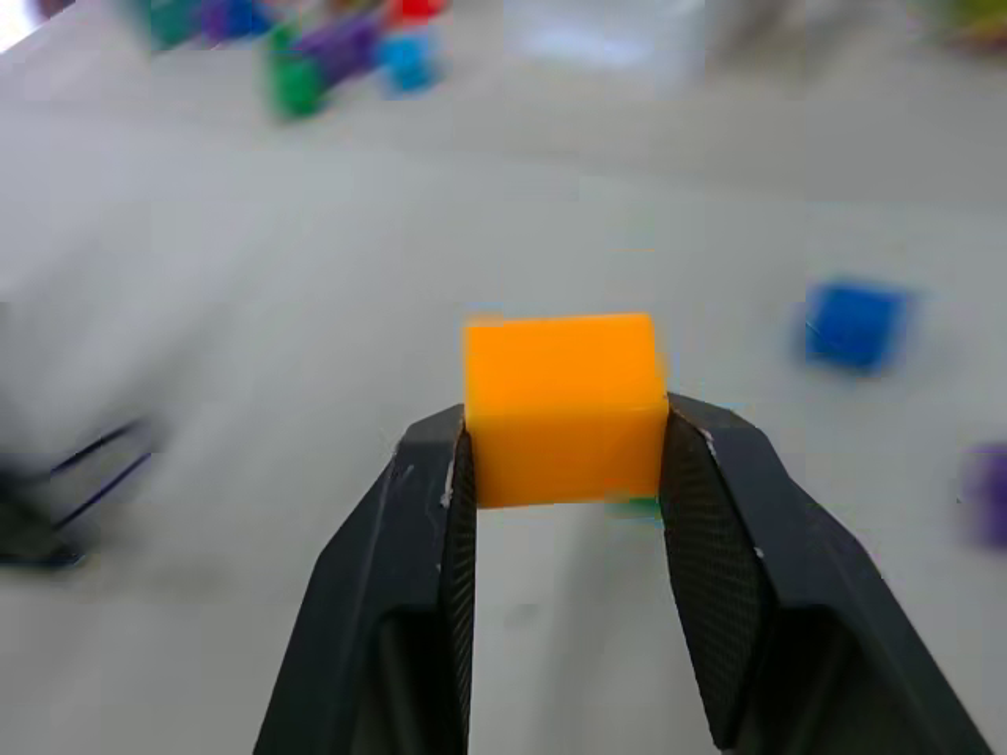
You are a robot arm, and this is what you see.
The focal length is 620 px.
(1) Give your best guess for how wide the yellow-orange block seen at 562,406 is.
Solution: About 29 millimeters
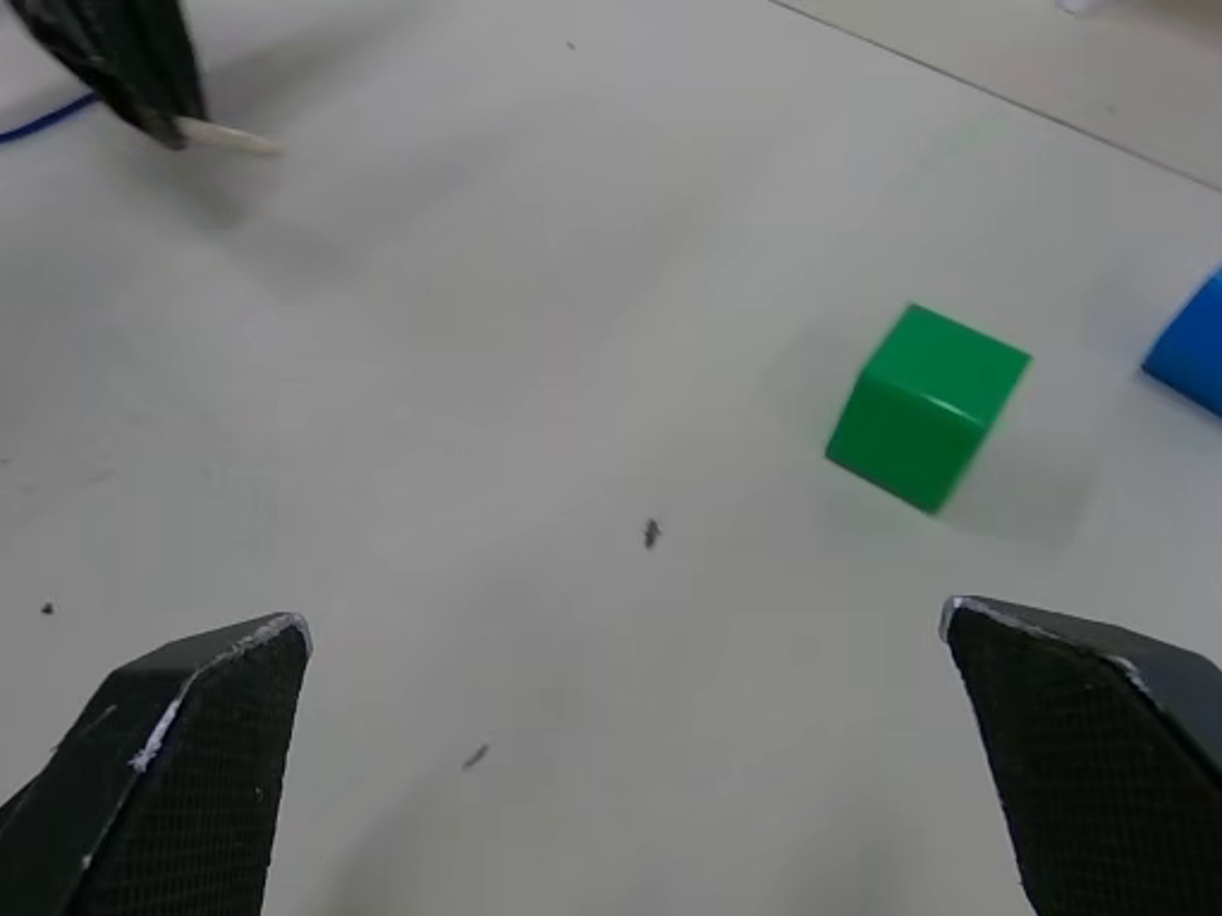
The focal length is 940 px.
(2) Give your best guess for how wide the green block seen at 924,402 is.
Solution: About 29 millimeters
